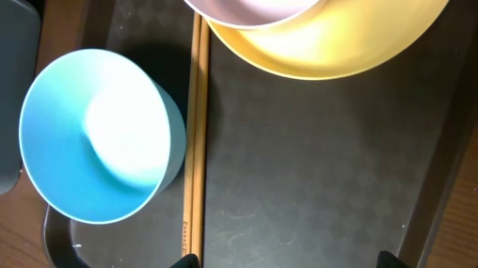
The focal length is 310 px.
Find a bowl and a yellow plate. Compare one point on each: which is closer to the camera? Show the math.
Bowl: pixel (102, 126), depth ≈ 25.6 cm
Yellow plate: pixel (327, 46), depth ≈ 22.0 cm
Comparison: 22.0 < 25.6
Closer to the camera: yellow plate
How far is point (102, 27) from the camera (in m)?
0.25
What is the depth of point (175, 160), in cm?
22.1
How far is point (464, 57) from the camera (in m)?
0.21
